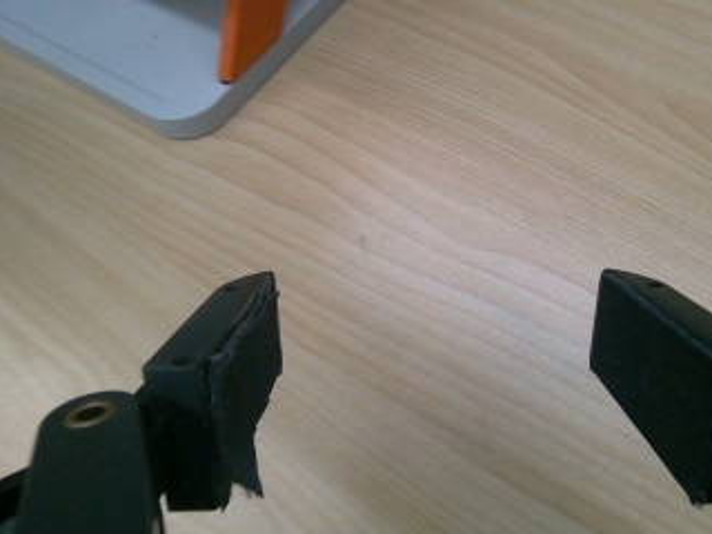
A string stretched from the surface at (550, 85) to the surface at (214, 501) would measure 22.2 centimetres.
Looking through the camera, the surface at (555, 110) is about 21.4 centimetres away.
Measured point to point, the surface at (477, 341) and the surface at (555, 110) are 11.7 centimetres apart.
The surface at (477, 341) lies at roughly 17.3 centimetres from the camera.
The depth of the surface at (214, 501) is 7.1 centimetres.
